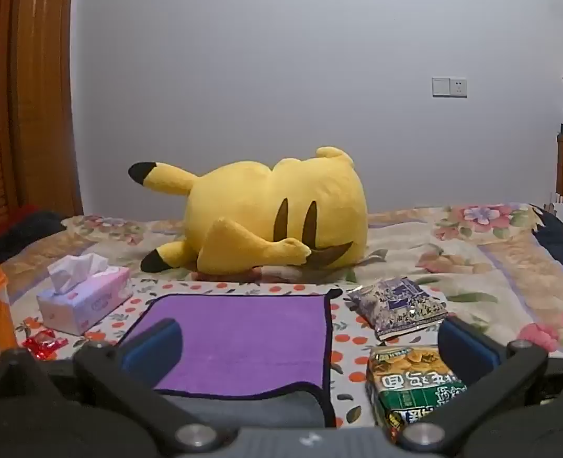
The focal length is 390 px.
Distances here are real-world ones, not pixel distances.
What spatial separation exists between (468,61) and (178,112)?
1455 millimetres

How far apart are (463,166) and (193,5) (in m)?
1.57

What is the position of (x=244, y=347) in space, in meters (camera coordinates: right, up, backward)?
(-0.051, -0.156, -0.496)

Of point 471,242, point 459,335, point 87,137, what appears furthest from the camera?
point 87,137

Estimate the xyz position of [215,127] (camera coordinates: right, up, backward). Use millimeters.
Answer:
(-329, 499, -1860)

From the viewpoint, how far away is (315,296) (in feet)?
2.07

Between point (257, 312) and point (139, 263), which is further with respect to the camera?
point (139, 263)

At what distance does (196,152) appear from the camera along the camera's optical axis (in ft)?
6.27

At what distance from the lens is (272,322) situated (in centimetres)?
55.9

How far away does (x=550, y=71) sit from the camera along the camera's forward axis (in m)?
1.49

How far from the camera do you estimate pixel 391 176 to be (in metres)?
1.79

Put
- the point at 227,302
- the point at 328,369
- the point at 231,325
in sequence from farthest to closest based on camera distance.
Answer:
1. the point at 227,302
2. the point at 231,325
3. the point at 328,369

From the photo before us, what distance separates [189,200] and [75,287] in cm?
32.9

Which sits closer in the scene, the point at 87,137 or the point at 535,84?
the point at 535,84

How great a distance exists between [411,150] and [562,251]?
1.08 m

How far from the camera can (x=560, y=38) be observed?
1.42 m

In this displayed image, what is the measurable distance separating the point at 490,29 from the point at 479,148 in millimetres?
610

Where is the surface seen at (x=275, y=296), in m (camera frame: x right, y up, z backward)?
(-0.011, -0.113, -0.649)

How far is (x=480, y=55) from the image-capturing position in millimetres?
1553

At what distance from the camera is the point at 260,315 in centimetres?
58.6

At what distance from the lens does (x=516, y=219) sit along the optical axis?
928mm

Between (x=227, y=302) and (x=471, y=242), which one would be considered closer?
(x=227, y=302)

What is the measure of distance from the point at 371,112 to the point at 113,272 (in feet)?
4.74
